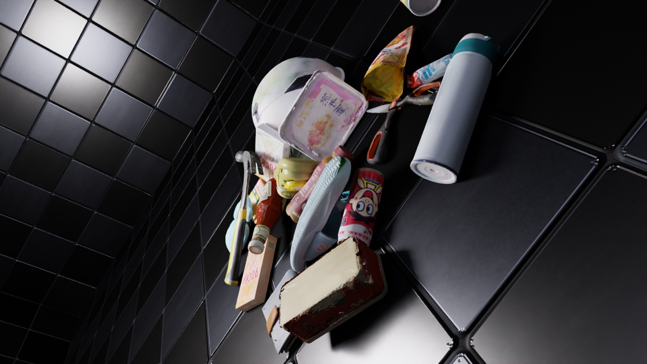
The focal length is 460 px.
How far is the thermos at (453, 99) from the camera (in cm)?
67.1
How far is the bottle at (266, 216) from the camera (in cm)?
105.0
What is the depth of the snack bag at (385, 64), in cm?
91.3
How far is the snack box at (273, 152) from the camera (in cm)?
110.8
